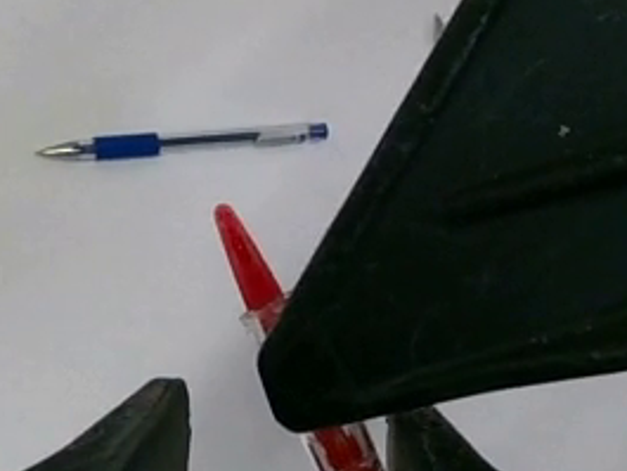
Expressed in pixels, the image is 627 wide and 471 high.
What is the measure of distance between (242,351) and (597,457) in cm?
18.6

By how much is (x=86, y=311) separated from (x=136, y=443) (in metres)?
0.297

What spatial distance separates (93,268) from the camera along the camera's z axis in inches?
16.00

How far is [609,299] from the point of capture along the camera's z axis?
0.112m

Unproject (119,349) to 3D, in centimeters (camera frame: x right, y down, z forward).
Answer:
(-8.3, 4.9, 39.8)

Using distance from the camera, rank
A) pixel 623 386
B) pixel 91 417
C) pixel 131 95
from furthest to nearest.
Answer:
pixel 623 386
pixel 131 95
pixel 91 417

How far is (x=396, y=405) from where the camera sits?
12.1 centimetres

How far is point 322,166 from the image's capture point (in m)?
0.459

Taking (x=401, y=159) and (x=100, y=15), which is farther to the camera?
(x=100, y=15)

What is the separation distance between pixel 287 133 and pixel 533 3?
34.7cm

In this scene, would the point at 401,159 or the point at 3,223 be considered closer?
the point at 401,159

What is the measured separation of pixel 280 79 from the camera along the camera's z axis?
1.533 ft

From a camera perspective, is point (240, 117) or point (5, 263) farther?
point (240, 117)

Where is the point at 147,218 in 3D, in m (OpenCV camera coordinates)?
(-0.075, -0.007, 0.422)

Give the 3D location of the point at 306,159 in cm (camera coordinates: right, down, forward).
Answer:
(-0.3, -3.6, 45.7)

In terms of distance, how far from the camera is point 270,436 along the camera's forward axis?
40.5 cm

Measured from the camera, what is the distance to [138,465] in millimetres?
108

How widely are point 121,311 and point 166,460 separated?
0.281m

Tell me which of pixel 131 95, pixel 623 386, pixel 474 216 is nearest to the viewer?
pixel 474 216

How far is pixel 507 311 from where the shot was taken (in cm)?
11.5

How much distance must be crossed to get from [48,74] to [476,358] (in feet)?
1.164

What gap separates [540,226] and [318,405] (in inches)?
1.47

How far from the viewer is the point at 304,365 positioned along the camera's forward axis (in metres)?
0.122
